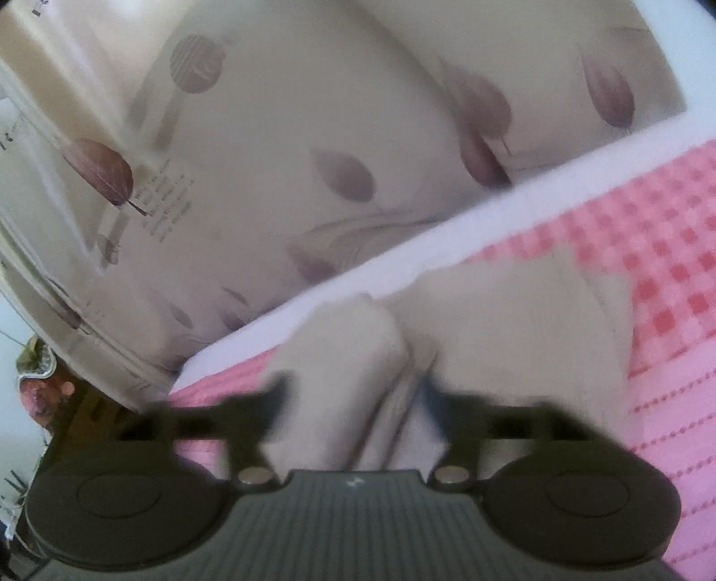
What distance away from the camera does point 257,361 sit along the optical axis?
46.6cm

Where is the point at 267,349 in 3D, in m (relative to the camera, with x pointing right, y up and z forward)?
(-0.128, -0.066, 0.466)

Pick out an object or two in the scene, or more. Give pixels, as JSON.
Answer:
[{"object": "pink checked sheet", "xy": [662, 250]}]

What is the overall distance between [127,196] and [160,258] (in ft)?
0.60

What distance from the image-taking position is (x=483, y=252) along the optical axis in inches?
10.98

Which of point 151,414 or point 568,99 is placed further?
point 568,99

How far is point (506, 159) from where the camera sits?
0.28m

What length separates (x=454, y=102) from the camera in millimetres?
255

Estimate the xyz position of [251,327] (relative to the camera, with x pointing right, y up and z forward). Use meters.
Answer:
(-0.187, -0.043, 0.574)

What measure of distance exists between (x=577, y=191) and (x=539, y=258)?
0.10 metres

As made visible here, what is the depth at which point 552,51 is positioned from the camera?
7.68 inches

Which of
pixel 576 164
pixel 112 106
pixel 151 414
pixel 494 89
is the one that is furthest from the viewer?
pixel 112 106

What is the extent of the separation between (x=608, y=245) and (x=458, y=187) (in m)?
0.19

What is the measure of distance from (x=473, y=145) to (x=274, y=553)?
1.152ft

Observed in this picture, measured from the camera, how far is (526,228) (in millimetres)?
257

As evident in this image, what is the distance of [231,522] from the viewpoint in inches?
1.76

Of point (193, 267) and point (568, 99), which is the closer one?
point (568, 99)

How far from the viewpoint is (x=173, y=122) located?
0.33m
